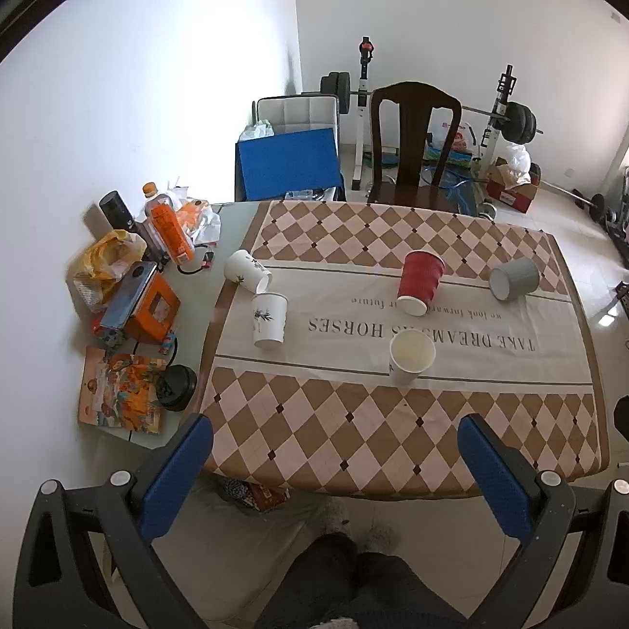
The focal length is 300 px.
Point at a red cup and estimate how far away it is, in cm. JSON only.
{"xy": [420, 287], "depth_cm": 53.8}
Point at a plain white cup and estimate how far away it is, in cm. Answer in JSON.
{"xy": [410, 356], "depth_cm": 44.9}
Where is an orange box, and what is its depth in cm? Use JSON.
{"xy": [150, 310], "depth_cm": 50.5}
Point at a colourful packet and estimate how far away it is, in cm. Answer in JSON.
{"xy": [119, 392], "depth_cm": 45.2}
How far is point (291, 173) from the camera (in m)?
1.181
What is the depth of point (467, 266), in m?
0.644
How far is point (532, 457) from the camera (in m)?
0.423
